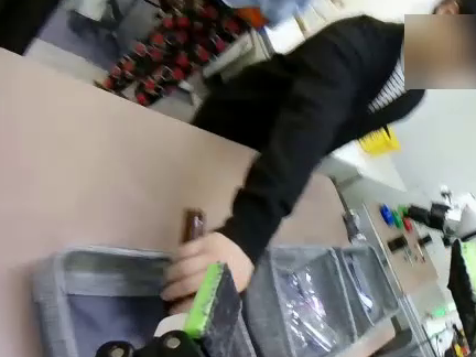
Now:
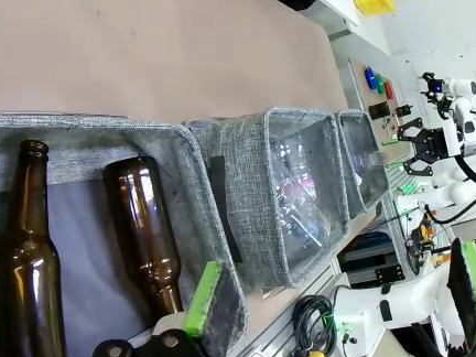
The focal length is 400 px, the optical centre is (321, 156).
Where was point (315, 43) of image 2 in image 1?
[323, 193]
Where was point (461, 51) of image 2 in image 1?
[471, 173]
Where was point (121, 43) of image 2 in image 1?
[165, 206]
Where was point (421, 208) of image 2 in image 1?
[449, 328]
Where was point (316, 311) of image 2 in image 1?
out of view
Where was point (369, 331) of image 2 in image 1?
out of view
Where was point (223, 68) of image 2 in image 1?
hidden
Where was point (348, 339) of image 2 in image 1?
out of view
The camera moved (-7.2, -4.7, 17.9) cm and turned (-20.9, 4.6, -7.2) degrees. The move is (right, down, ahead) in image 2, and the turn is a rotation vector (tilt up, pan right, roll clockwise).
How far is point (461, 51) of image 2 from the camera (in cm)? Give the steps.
Match in image 1: (471, 173)
Lens distortion: too large to triangulate
Estimated depth ≈ 334.1 cm
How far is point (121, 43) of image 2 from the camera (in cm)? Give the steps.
Match in image 1: (165, 206)
Lens distortion: too large to triangulate
Estimated depth ≈ 41.4 cm
